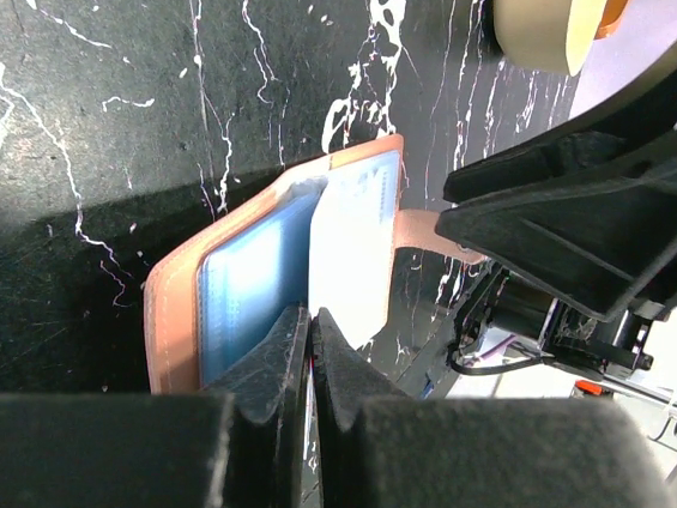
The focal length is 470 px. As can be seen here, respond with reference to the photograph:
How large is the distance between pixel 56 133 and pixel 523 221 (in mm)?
171

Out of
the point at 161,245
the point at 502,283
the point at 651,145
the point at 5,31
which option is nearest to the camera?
the point at 5,31

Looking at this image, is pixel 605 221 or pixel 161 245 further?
pixel 605 221

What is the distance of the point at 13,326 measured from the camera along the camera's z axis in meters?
0.10

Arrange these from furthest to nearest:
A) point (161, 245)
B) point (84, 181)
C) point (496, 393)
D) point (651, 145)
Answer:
1. point (496, 393)
2. point (651, 145)
3. point (161, 245)
4. point (84, 181)

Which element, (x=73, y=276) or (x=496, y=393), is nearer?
(x=73, y=276)

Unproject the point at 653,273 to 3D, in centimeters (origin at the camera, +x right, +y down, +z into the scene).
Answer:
(11.7, 0.7, 17.9)

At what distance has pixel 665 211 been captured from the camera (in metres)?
0.17

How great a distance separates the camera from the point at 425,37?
21.3 centimetres

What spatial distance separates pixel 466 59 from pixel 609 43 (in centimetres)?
44.4

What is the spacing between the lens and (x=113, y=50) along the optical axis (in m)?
0.10

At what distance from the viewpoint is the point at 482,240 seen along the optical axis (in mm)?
210

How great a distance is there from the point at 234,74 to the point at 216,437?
11.2cm

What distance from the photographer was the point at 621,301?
191mm

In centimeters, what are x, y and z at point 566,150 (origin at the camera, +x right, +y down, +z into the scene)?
(9.9, -4.5, 21.0)

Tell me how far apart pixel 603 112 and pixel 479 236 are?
73 mm

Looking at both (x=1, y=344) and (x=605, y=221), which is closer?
(x=1, y=344)

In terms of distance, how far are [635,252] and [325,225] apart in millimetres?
122

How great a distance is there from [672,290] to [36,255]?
21.7 cm

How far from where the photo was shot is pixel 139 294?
12.1cm

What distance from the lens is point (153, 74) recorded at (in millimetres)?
106

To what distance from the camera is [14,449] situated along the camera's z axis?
3.1 cm

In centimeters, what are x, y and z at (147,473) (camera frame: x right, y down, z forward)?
(-1.3, 1.5, 3.0)
